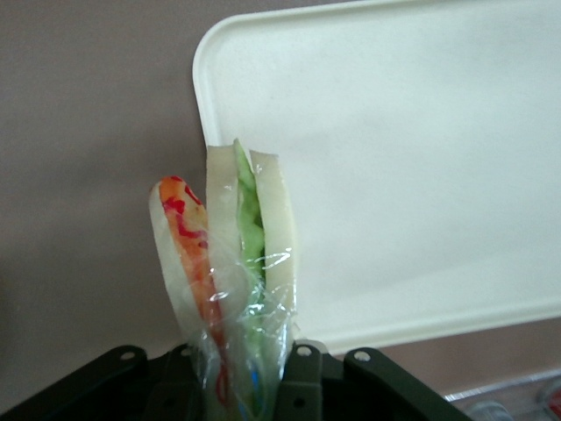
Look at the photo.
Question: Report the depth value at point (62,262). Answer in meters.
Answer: 0.256 meters.

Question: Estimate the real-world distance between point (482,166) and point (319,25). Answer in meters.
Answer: 0.160 meters.

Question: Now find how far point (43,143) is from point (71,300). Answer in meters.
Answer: 0.124 meters.

